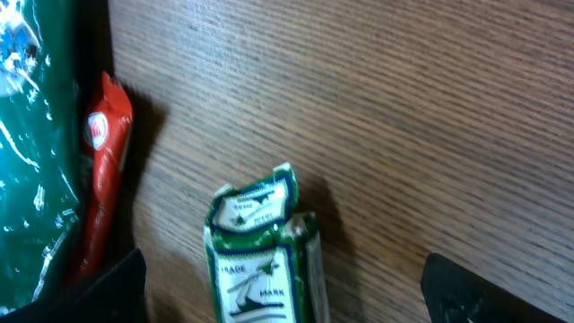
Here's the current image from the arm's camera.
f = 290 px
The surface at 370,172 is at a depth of 103 mm.
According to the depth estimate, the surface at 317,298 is 86 mm from the camera.
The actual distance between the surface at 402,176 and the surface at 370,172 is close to 11 mm.
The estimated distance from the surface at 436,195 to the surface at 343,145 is 35 mm.
